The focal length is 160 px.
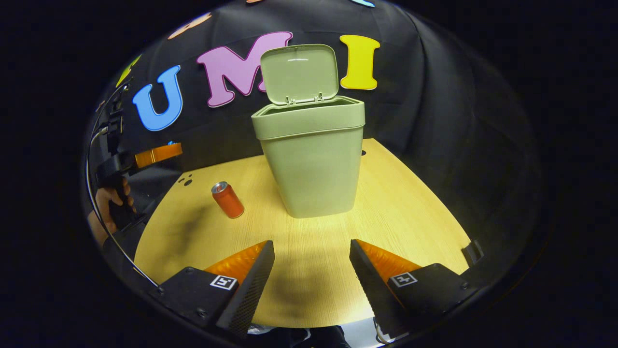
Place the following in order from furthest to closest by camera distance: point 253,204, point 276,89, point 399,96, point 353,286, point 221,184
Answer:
point 399,96
point 253,204
point 221,184
point 276,89
point 353,286

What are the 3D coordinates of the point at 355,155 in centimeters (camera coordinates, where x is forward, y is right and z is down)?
(26.6, 8.2, -4.7)

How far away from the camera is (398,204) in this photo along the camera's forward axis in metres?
0.363

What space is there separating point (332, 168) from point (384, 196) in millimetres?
213

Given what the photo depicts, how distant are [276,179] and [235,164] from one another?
1.692 ft

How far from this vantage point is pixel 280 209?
16.57 inches

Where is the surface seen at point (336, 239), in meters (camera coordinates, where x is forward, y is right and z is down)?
(0.317, 0.060, 0.150)

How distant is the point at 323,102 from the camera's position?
35.6 centimetres

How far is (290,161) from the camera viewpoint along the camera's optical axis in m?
0.266

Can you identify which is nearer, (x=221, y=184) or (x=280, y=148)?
(x=280, y=148)

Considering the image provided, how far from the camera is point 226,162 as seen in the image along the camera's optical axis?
28.36 inches

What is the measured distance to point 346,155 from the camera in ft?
0.865

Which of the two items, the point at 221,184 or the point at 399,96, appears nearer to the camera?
the point at 221,184

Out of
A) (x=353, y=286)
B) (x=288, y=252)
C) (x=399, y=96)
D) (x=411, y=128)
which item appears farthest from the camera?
(x=411, y=128)

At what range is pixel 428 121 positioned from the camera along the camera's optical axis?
1.741 feet

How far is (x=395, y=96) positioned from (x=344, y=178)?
55.7 centimetres

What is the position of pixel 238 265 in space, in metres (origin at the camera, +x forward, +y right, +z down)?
(0.091, -0.054, 0.074)

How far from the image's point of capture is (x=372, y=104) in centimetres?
55.5

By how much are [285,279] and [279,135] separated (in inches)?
11.97

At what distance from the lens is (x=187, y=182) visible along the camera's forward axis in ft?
2.105

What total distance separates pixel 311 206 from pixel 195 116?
602 mm

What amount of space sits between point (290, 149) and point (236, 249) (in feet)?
0.993

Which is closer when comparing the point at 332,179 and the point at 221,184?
the point at 332,179
